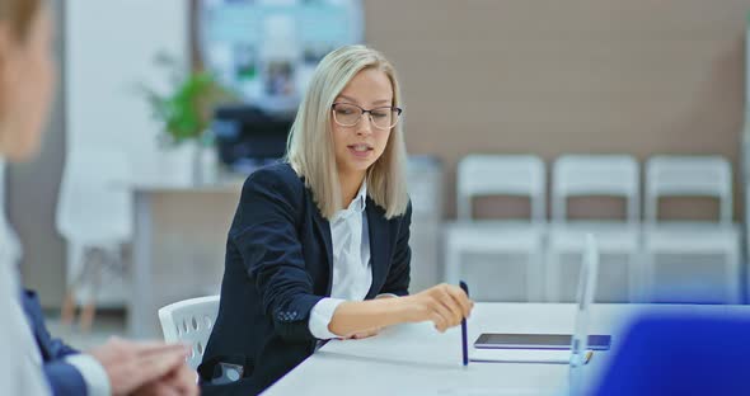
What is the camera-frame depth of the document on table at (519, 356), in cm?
279.9
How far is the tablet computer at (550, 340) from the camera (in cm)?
299.3
